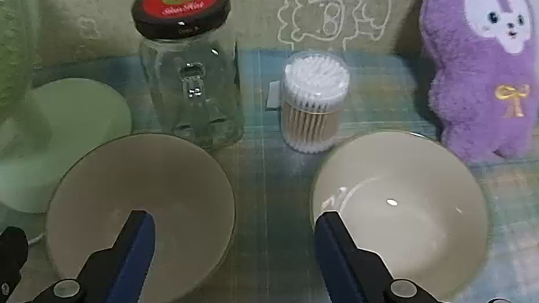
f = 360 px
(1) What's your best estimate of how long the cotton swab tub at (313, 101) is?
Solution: 90 mm
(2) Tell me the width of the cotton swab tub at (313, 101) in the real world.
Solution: 53 mm
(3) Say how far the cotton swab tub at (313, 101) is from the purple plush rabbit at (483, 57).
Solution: 161 mm
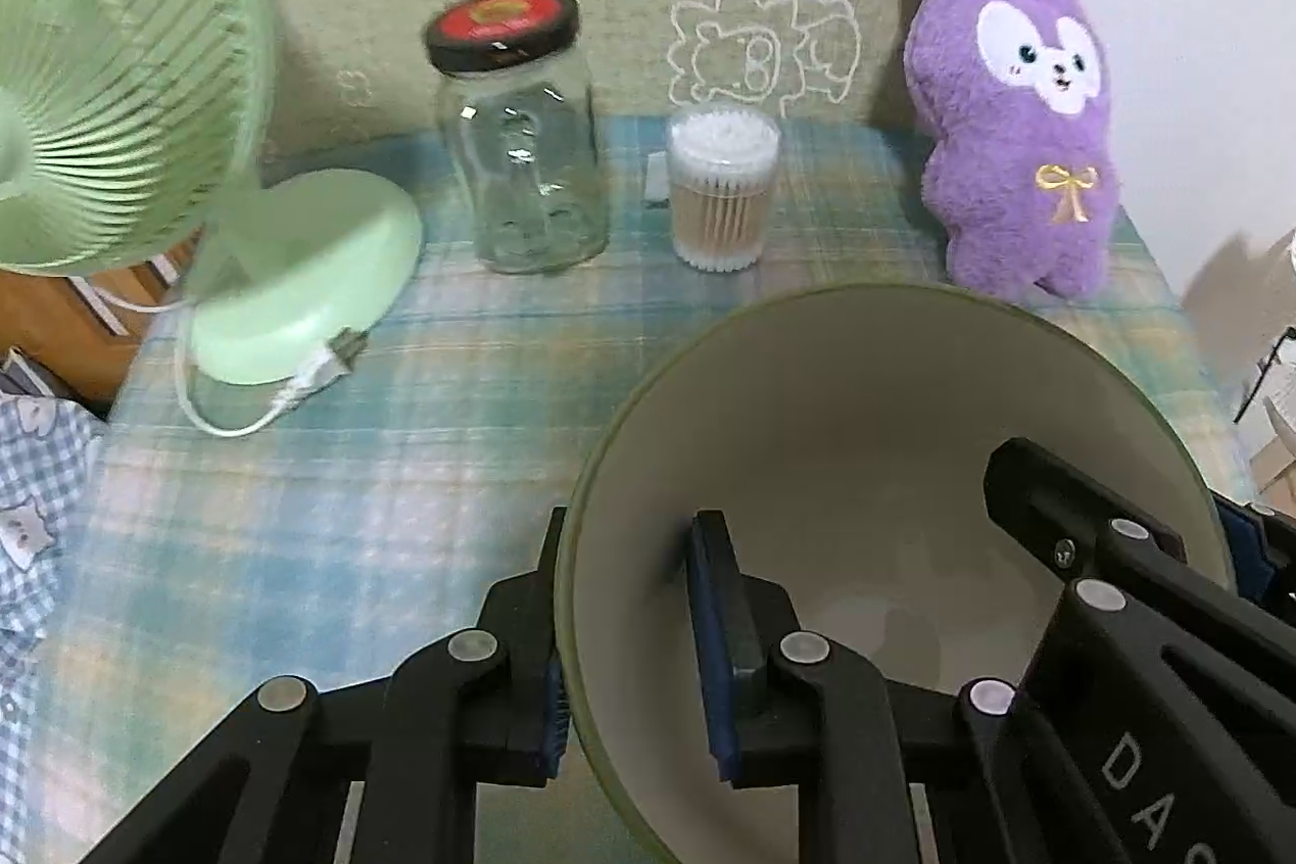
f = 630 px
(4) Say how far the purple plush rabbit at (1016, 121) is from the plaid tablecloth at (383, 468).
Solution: 357 mm
